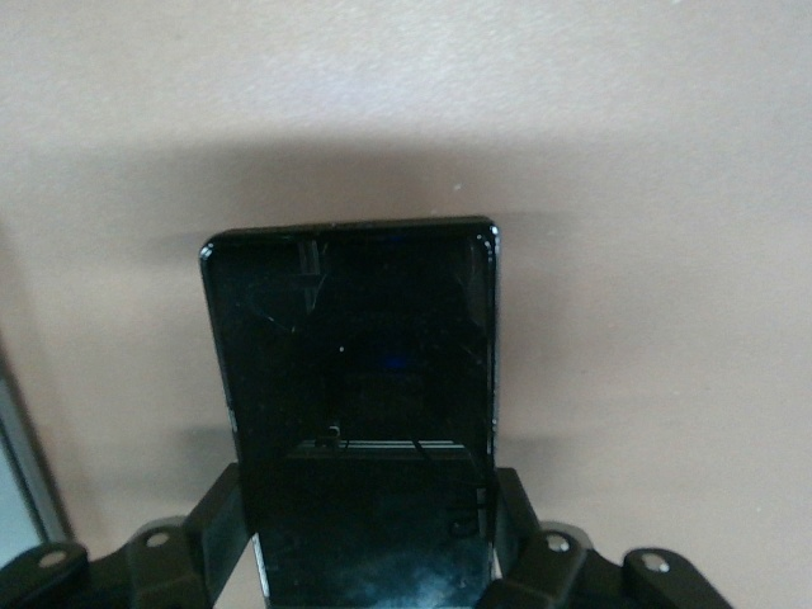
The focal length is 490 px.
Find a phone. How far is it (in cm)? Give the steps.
Pixel: (357, 329)
Opposite edges: (233, 423), (495, 410)
Size in the image = √((495 − 233)² + (423 − 410)²) = 262 px
Actual size ≈ 6.9 cm
Distance = focal length × actual size ÷ size in the image = 490 × 6.9 ÷ 262 = 12.9 cm
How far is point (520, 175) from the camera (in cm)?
12.9
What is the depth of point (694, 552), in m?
0.17
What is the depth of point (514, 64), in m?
0.12
